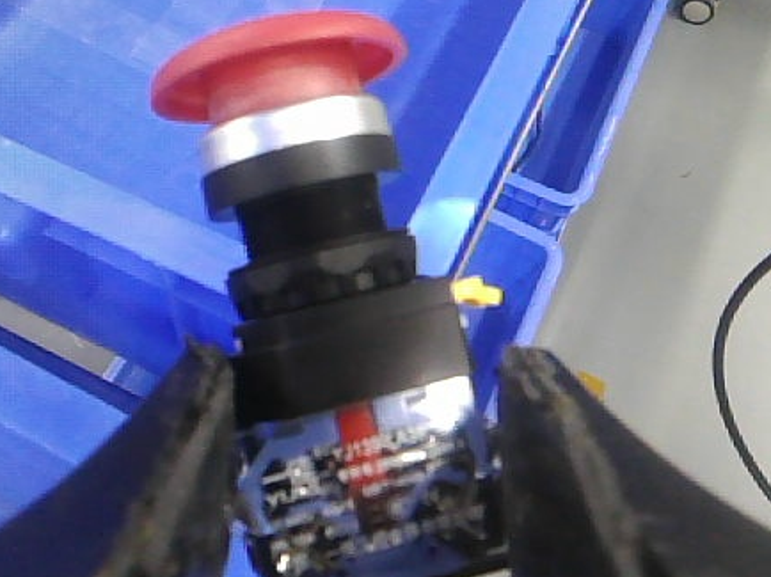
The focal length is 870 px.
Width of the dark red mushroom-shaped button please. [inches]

0.5

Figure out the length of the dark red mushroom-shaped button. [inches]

1.5

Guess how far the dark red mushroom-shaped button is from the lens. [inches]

4.8

